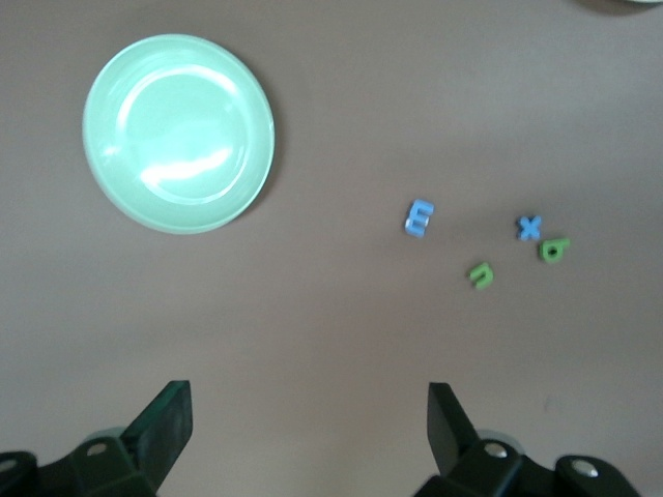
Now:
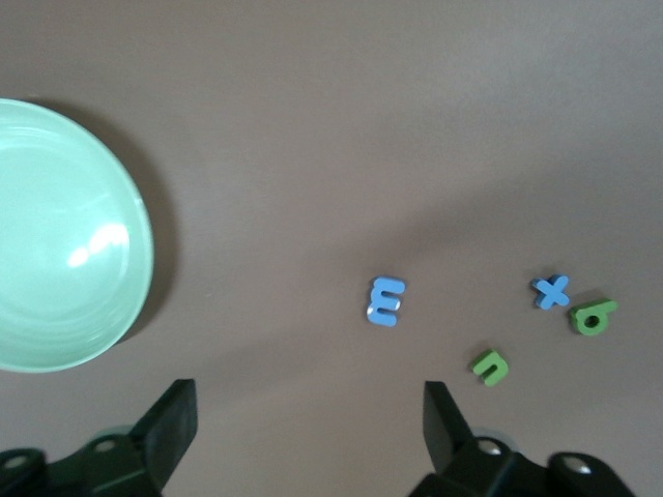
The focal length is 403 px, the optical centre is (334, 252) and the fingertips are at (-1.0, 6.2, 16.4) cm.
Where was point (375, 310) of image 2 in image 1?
[411, 224]
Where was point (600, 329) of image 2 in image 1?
[557, 257]
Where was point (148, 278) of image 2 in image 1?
[270, 164]
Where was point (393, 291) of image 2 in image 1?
[425, 211]
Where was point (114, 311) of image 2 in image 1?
[243, 186]
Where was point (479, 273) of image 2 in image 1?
[483, 207]
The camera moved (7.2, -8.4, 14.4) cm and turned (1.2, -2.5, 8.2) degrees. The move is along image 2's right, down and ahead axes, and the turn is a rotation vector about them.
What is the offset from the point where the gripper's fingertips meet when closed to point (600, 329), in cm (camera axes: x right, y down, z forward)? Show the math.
In image 1: (557, 257)
Lens distortion: small
With the camera's turn undone = (557, 257) rotated by (-1.2, 2.5, -8.2) degrees = (579, 232)
Disparity in y = 232 - 329 = -97 px
Pixels from centre = 232 - 252 = -20 px
Depth = (focal length · move down - pixels from centre · move ahead) / disparity = (403 · (-8.4) - (-20) · 14.4) / (-97) = (-3385.2 - (-288)) / (-97) = -3097.2 / (-97) = 31.9 cm
Right of the camera ≈ 21.2 cm
Down from the camera ≈ 6.2 cm
Offset = (right, down, depth) - fingertips = (21.2, 6.2, 31.9) - (-1.0, 6.2, 16.4) = (22.2, 0.0, 15.5) cm
Would closing now pinch that exact spot? no
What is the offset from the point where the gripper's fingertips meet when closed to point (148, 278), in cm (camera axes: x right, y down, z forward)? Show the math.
In image 1: (270, 164)
Lens distortion: small
With the camera's turn undone = (270, 164) rotated by (-1.2, 2.5, -8.2) degrees = (277, 182)
Disparity in x = 277 - 148 = 129 px
Pixels from centre = 277 - 334 = -57 px
Depth = (focal length · move right - pixels from centre · move ahead) / disparity = (403 · 7.2 - (-57) · 14.4) / 129 = (2901.6 - (-820.8)) / 129 = 3722.4 / 129 = 28.9 cm
Right of the camera = (x - centre x) · depth / focal length = (148 - 334) · 28.9 / 403 = -13.3 cm
Down from the camera = (y - centre y) · depth / focal length = (278 - 252) · 28.9 / 403 = 1.9 cm
Offset = (right, down, depth) - fingertips = (-13.3, 1.9, 28.9) - (-1.0, 6.2, 16.4) = (-12.3, -4.3, 12.5) cm
Would closing now pinch that exact spot? no
